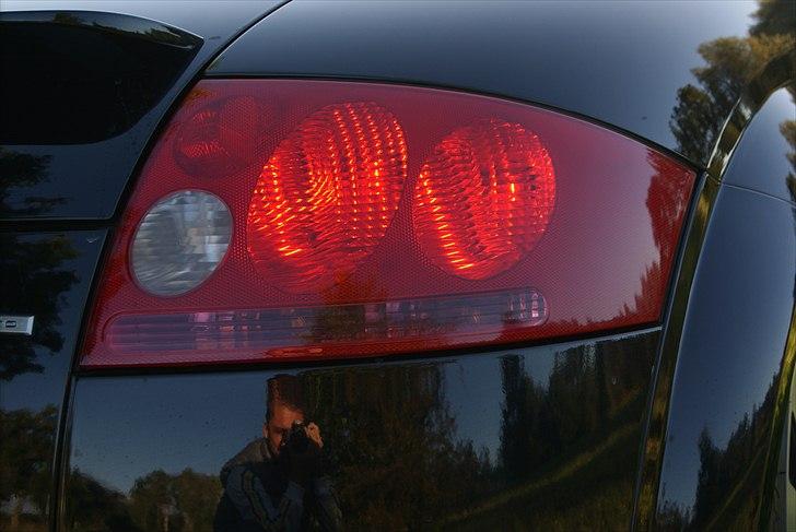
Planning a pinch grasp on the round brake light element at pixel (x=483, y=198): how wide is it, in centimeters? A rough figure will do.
9 cm
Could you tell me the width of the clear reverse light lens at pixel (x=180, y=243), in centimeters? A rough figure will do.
8 cm
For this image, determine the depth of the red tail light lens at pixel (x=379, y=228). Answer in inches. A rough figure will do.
43 in
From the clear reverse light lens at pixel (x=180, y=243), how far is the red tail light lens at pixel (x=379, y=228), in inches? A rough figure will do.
5 in
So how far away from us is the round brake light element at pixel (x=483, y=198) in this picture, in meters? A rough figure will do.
1.09 m
